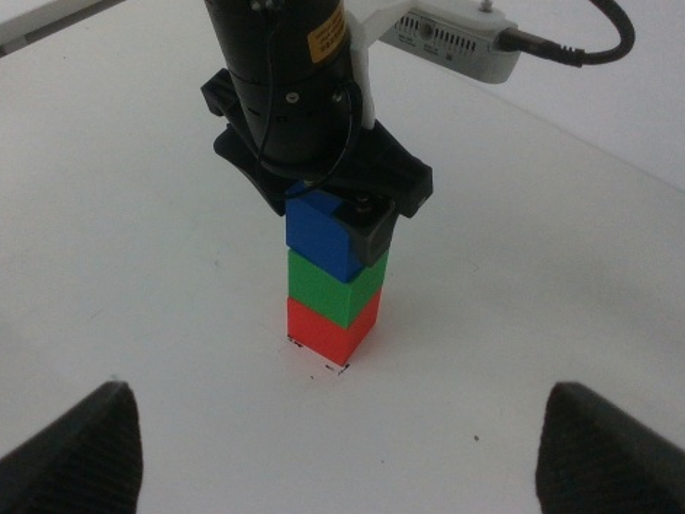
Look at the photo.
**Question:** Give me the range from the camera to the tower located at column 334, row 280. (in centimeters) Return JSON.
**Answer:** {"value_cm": 41}

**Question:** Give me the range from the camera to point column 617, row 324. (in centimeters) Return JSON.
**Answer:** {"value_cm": 55}

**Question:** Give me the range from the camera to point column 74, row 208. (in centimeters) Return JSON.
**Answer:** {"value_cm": 57}

